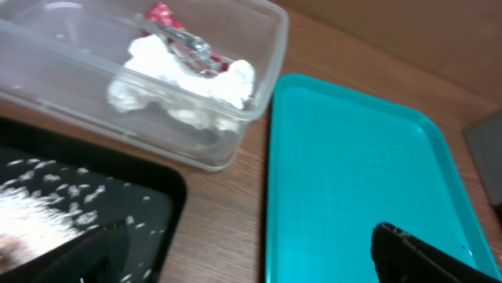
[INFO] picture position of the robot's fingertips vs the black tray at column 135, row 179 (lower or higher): lower
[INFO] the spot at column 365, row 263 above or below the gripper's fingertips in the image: below
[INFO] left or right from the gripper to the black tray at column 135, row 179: left
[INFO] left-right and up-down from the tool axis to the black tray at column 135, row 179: left by 11 cm, then down by 7 cm
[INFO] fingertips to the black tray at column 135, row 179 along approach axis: 13 cm
